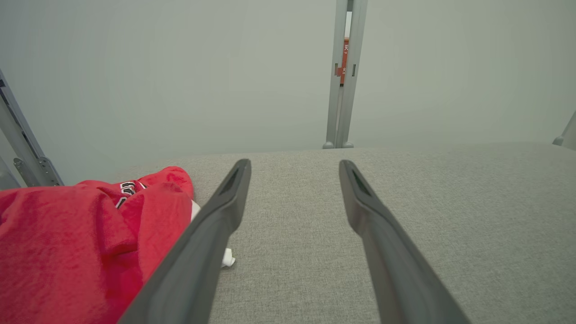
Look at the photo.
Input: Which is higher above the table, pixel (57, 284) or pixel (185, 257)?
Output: pixel (185, 257)
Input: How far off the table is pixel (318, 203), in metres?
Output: 0.000
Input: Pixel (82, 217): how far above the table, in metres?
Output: 0.099
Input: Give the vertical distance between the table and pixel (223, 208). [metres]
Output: 0.156
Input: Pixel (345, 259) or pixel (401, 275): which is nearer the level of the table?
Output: pixel (345, 259)
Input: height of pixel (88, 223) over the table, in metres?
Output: 0.095
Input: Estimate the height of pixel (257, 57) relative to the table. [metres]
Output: 0.143
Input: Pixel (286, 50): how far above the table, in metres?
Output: 0.160
